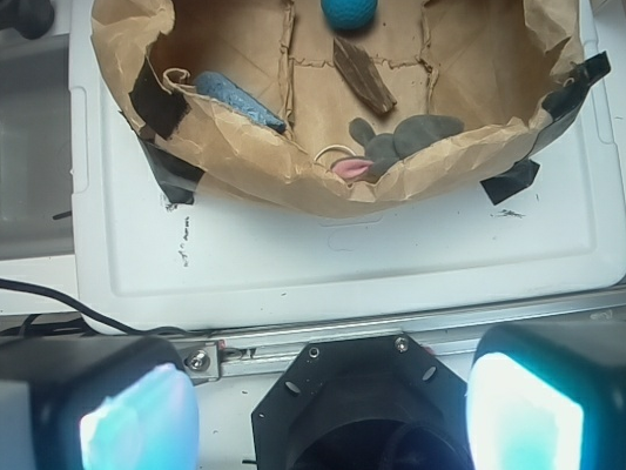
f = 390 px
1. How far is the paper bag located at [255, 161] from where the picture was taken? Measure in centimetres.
It's roughly 16.4 cm from the lens.
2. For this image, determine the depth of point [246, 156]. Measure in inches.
Close to 6.5 in.
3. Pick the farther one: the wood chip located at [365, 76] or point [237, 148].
The wood chip located at [365, 76] is the farther one.
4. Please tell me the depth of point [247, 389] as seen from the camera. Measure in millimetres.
Depth: 282 mm.
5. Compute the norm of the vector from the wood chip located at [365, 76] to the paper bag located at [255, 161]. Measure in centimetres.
I'd say 15.4 cm.
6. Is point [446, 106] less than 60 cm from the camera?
yes
